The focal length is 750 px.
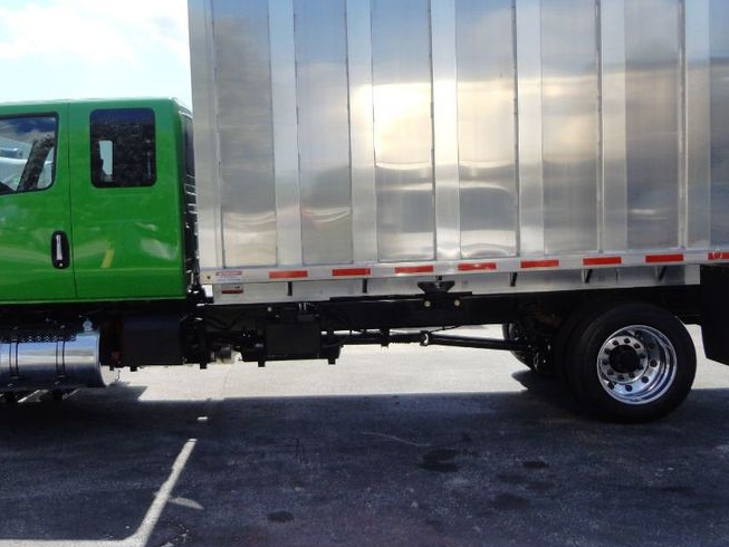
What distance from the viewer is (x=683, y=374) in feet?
20.0

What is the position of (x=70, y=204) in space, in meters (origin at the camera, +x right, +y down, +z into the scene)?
(-2.29, -0.54, 5.76)

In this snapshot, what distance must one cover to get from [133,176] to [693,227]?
438 centimetres

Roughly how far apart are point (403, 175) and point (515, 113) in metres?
0.98

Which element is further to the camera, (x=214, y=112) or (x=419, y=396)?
(x=419, y=396)

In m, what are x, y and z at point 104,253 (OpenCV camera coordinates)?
(-2.03, -0.15, 5.80)

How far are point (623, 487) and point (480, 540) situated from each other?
1277 millimetres

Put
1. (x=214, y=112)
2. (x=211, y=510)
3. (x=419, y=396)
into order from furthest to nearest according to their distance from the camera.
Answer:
1. (x=419, y=396)
2. (x=214, y=112)
3. (x=211, y=510)

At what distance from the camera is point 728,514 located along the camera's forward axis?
454cm

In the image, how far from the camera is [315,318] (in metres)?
6.06

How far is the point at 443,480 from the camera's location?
5.05 m

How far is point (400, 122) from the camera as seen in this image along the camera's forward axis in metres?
5.65

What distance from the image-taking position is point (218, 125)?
555 centimetres

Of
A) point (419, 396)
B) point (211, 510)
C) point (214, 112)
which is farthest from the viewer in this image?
point (419, 396)

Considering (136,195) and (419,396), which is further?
(419,396)

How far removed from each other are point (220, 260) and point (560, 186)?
2.66 metres

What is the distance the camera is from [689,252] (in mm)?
5968

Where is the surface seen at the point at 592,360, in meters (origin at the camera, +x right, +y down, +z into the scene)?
(1.80, 0.68, 6.10)

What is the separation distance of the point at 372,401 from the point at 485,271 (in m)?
1.95

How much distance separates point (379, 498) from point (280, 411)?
2.18m

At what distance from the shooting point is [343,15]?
18.2ft

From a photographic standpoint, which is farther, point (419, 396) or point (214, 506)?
point (419, 396)

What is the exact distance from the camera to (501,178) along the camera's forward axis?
577cm
